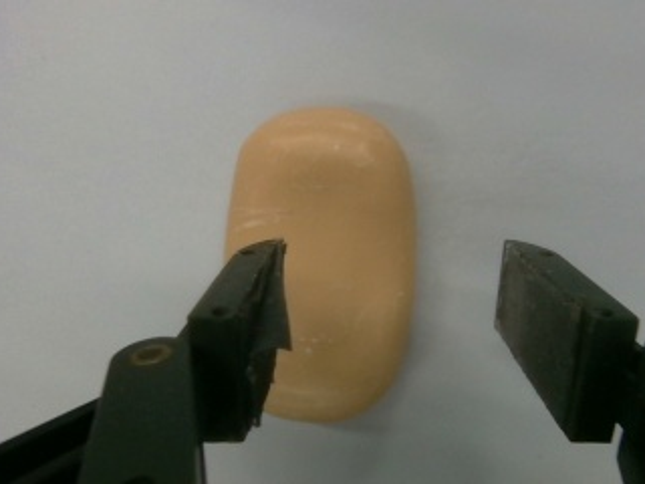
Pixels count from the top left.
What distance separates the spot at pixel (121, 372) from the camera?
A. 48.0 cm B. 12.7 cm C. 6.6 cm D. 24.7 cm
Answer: C.
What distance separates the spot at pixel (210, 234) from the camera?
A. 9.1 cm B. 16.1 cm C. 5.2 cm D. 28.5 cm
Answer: B.
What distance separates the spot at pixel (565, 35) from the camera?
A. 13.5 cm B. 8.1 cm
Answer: A.
